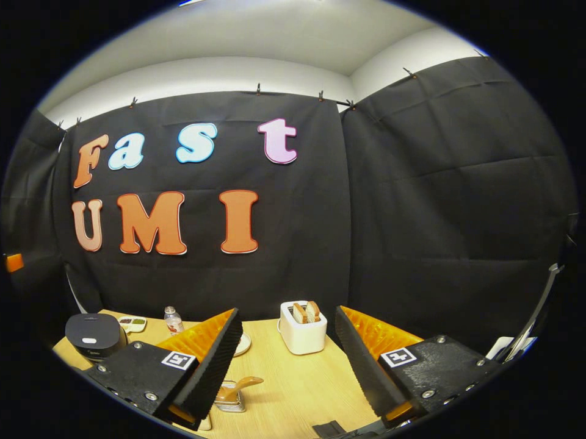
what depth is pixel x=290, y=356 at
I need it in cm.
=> 50.9
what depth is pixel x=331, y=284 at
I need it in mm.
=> 941
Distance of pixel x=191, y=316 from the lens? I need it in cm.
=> 74.5
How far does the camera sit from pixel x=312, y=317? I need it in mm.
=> 541
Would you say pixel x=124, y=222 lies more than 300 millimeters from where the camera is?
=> yes
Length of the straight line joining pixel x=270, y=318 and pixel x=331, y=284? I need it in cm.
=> 37.1
